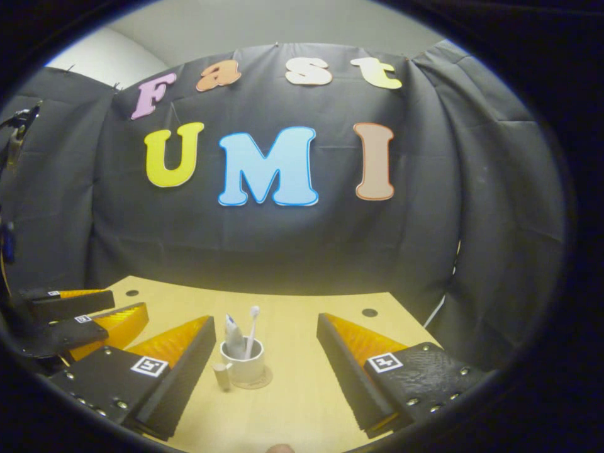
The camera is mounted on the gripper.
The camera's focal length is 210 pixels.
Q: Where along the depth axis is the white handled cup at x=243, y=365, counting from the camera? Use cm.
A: 25.4 centimetres.
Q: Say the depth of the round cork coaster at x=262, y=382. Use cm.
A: 28.1 centimetres.
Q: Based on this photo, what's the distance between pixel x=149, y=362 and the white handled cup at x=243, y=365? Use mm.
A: 282 millimetres.
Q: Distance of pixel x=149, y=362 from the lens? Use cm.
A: 5.1 centimetres.
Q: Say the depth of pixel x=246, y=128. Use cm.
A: 63.4 centimetres.
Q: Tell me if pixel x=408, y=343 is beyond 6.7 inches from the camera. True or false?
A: True.
